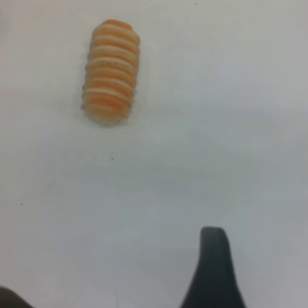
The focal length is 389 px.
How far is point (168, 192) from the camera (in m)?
0.45
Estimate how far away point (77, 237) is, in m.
0.42
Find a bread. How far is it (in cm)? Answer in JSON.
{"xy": [111, 70], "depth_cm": 46.3}
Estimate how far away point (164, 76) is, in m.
0.52
